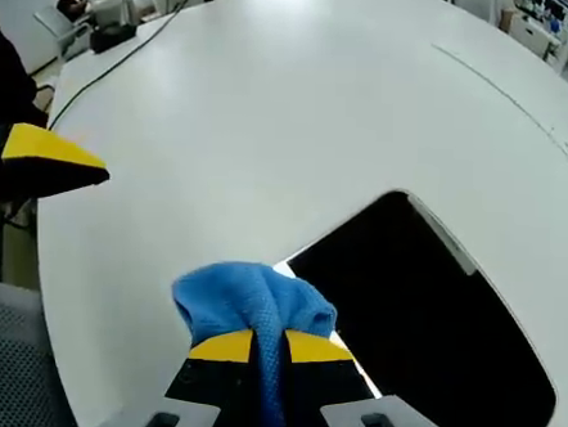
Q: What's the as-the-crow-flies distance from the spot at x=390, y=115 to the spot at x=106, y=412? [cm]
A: 32 centimetres.
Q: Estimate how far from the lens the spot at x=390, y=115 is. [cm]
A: 23 centimetres.
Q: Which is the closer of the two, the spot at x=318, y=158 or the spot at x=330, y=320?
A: The spot at x=330, y=320.
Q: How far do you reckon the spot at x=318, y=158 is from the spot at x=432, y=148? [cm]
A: 11 centimetres.
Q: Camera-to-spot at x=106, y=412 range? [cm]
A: 10 centimetres.
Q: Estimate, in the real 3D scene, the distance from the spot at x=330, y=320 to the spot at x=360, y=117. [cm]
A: 18 centimetres.
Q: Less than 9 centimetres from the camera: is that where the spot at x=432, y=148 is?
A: No.
